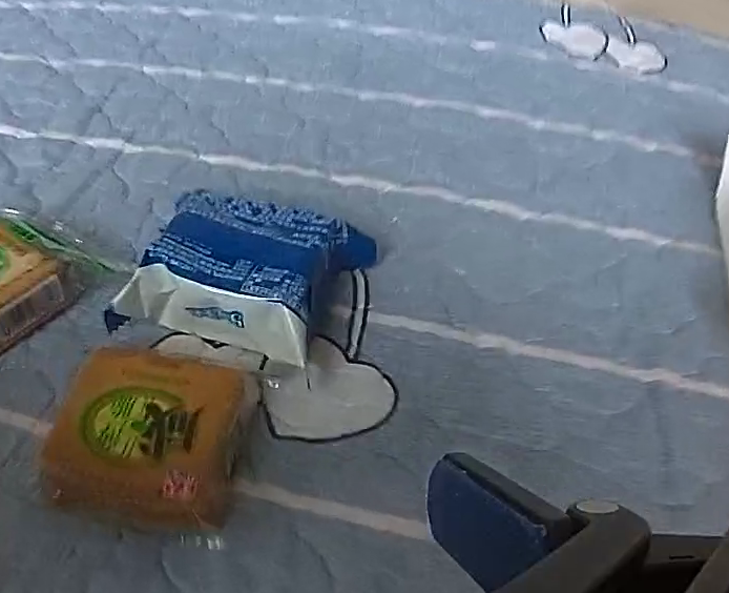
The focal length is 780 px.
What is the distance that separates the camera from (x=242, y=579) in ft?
0.554

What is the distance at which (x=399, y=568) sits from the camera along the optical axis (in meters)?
0.175

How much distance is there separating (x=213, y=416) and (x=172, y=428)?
0.010 meters

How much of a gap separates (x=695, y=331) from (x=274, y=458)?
0.143 metres

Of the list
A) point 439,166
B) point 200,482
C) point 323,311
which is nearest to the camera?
point 200,482

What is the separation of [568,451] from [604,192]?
0.416ft

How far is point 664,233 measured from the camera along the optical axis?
0.912ft

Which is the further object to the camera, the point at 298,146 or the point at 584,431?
the point at 298,146

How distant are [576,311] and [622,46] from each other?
8.63 inches

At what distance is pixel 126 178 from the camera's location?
0.283 meters

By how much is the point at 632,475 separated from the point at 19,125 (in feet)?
0.902

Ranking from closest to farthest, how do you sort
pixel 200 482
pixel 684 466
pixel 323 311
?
pixel 200 482 < pixel 684 466 < pixel 323 311

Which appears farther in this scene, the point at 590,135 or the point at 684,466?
the point at 590,135

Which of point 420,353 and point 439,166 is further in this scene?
point 439,166

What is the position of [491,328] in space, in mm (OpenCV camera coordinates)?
(39, 10, 236)

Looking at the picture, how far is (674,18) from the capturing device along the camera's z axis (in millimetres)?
1886

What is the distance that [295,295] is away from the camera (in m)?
0.205

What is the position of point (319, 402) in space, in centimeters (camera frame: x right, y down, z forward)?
(-1.2, 2.8, 21.0)

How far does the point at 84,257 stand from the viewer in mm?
247

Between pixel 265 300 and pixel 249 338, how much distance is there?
0.45 inches

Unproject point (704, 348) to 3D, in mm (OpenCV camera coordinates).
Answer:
(111, 17, 235)

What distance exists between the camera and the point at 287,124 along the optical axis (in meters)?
0.317

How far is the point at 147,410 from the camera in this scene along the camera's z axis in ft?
0.612
